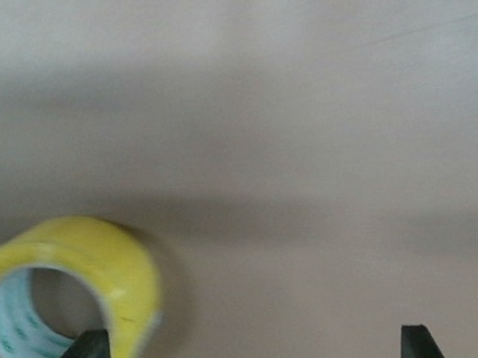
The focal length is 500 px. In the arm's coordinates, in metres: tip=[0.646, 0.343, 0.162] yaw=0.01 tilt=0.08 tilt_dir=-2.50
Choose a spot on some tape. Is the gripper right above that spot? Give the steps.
Tape: at (12, 347)
Where the gripper would land: (288, 204)
Offset right in the picture ≈ -0.162 m
Offset up in the picture ≈ -0.073 m
Picture right, in the arm's axes = (cos(yaw), sin(yaw)) = (cos(0.01), sin(0.01)) = (1.000, 0.010)
Picture up, in the arm's axes = (-sin(yaw), cos(yaw)) = (-0.010, 1.000)
Move = offset right * picture right + offset up * picture up = -0.162 * (1.000, 0.010) + (-0.073) * (-0.010, 1.000) = (-0.161, -0.075) m
Target = tip + move = (0.646, 0.343) + (-0.161, -0.075) = (0.485, 0.268) m
Length of the move = sqrt((-0.161)^2 + (-0.075)^2) = 0.178 m
Lined up (within 0.02 m)? 0.178 >= 0.02, so no
